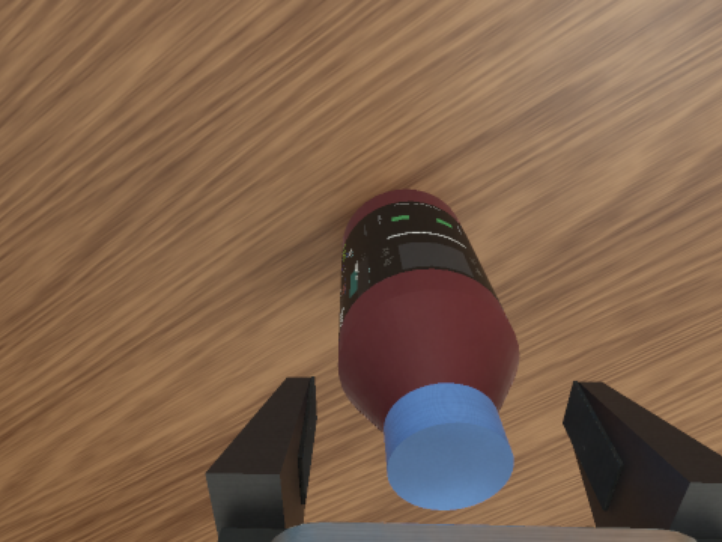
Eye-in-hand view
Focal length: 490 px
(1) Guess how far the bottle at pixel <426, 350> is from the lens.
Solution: 12.8 centimeters
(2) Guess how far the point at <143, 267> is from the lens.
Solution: 22.6 centimeters
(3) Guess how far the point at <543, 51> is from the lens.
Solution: 18.6 centimeters
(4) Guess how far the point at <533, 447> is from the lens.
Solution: 28.7 centimeters
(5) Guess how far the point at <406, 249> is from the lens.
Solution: 16.0 centimeters
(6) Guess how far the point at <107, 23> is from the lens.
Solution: 17.9 centimeters
